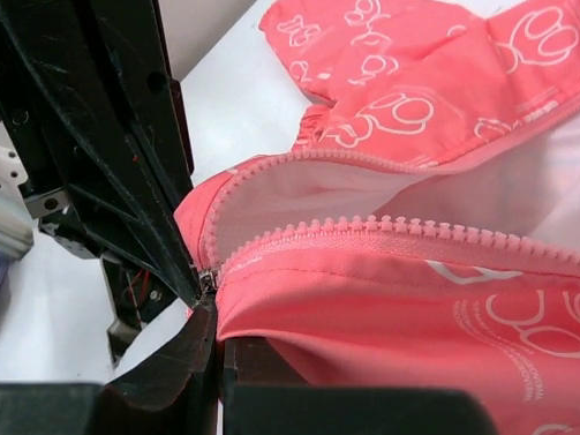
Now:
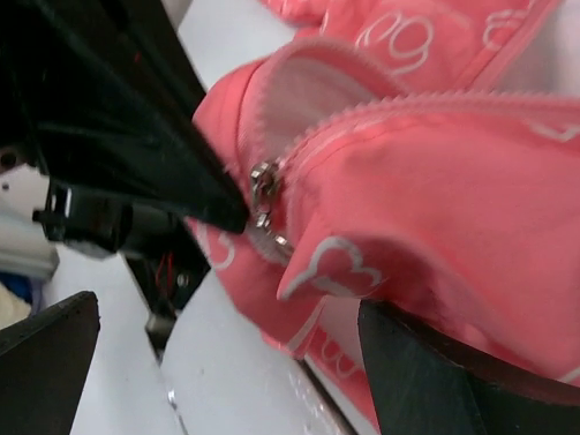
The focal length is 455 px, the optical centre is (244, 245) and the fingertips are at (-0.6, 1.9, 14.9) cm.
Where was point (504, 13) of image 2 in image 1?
[493, 120]
